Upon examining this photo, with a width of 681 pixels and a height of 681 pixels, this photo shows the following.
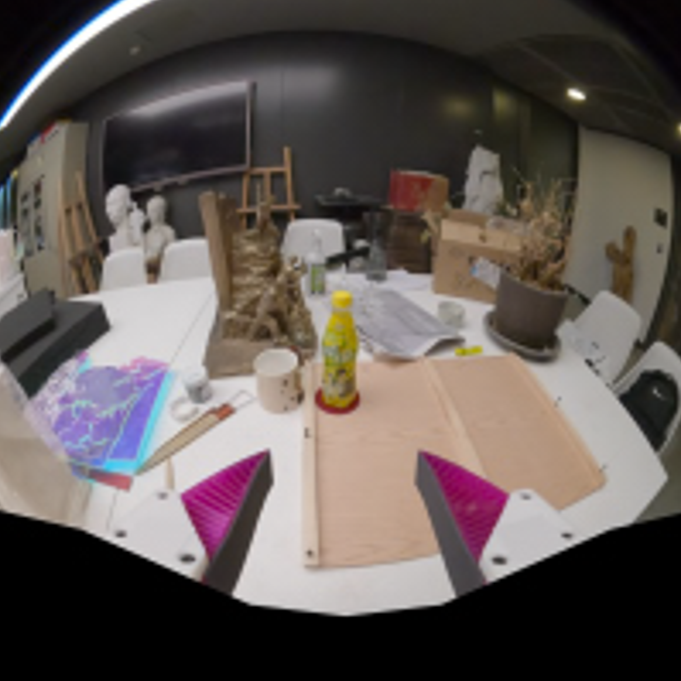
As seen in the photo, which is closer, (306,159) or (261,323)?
(261,323)

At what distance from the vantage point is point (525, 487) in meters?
0.40

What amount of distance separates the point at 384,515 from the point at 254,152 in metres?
2.64

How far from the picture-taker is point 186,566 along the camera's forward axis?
5.8 centimetres

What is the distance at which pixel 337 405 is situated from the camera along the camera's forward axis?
0.57 meters

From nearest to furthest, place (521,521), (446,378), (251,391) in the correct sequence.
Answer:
(521,521) → (251,391) → (446,378)

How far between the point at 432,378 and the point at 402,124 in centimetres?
252.3

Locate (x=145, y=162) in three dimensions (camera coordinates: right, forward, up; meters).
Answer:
(-1.735, 1.835, 1.580)

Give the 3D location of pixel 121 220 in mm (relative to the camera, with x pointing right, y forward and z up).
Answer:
(-1860, 1852, 1020)

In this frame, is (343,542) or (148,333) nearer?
(343,542)

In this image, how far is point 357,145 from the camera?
7.186 feet

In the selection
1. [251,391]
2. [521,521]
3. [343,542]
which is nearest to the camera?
[521,521]

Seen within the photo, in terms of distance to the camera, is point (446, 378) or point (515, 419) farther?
point (446, 378)

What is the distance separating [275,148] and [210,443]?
8.032 ft

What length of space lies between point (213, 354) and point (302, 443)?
1.110 ft

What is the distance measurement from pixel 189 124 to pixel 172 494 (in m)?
2.80

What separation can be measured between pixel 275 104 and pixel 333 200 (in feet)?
3.62

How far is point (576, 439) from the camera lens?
457 mm

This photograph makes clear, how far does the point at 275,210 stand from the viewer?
7.648 feet

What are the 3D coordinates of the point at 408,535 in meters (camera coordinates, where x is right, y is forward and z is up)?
(0.097, 0.354, -0.279)

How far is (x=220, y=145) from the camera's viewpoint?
193.7 centimetres

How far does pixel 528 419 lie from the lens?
21.31 inches

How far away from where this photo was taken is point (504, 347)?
78.0cm
